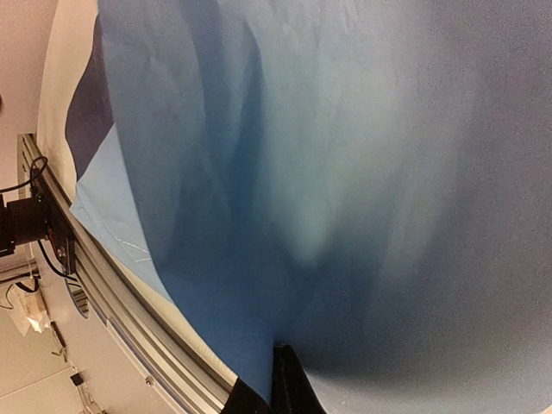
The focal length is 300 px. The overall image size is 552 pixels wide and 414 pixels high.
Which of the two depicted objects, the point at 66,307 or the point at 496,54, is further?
the point at 66,307

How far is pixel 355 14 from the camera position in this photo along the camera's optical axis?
10.4cm

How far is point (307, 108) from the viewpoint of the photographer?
0.413 feet

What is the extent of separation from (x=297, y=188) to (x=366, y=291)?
0.057m

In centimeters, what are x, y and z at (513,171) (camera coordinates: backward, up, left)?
(-8.3, 1.3, -9.0)

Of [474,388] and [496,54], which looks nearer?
[496,54]

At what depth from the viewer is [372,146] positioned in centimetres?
11.4

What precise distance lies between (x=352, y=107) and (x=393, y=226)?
0.052 m

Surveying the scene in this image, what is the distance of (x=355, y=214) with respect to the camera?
123 millimetres

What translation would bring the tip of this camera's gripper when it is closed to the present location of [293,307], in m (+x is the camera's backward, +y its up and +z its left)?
(-0.055, -0.001, -0.010)

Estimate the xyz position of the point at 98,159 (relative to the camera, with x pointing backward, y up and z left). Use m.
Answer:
(-0.235, 0.044, 0.154)

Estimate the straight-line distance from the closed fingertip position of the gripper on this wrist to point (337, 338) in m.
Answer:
0.056

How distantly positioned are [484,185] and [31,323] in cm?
86.4

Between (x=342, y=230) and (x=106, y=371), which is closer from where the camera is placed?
(x=342, y=230)

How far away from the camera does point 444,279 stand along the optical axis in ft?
0.345

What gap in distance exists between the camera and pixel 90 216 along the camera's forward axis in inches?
9.73

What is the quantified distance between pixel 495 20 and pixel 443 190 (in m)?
0.072

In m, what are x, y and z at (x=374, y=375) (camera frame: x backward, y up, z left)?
(-0.129, -0.086, -0.054)

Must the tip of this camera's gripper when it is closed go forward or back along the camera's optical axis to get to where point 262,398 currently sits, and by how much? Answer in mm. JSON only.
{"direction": "back", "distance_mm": 30}

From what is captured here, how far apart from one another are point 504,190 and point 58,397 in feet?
6.463

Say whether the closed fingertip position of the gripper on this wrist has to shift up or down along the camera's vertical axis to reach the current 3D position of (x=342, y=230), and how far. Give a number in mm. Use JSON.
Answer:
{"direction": "up", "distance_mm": 41}

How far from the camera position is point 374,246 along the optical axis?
12.1 cm

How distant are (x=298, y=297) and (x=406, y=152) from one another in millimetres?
88

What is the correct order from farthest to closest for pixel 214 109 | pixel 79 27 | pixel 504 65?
pixel 79 27 → pixel 214 109 → pixel 504 65

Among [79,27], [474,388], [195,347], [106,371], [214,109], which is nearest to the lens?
[474,388]

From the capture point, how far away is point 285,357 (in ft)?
0.267

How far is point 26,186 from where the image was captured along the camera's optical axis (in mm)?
421
